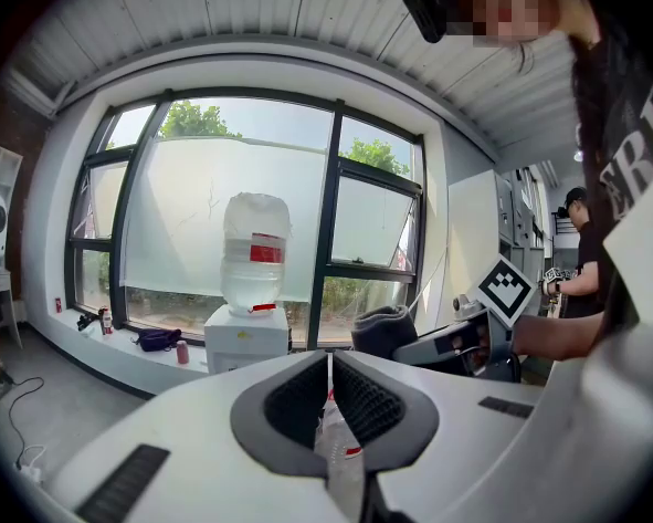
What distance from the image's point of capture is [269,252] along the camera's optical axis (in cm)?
59.7

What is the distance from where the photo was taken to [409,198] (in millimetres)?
1475

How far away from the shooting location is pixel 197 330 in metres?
1.071

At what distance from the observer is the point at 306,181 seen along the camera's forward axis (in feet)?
4.112

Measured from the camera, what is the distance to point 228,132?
108.7 centimetres

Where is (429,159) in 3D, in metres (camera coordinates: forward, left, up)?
(1.388, -1.028, 1.035)

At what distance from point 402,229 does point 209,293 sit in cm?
171.7

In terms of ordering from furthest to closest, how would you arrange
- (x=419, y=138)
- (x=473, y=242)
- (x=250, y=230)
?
(x=419, y=138), (x=473, y=242), (x=250, y=230)

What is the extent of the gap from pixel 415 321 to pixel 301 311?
3.476 feet

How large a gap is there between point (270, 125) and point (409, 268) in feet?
5.879

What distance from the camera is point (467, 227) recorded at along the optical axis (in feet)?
3.316

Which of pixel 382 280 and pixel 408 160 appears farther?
pixel 408 160

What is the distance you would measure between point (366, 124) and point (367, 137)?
0.170 metres

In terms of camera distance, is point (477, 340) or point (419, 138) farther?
point (419, 138)

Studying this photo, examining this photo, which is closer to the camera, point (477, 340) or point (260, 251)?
point (477, 340)

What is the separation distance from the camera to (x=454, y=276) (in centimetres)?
109.0

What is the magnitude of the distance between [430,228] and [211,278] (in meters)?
1.870

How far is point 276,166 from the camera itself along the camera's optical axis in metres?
1.195

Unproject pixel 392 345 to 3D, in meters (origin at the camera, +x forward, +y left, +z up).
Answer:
(0.189, -0.084, -0.106)

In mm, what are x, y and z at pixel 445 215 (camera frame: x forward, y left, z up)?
(1211, -1001, 399)

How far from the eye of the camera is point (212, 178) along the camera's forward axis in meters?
1.080

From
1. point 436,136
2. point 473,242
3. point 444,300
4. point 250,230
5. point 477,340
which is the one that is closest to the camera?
point 477,340

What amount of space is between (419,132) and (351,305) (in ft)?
6.442
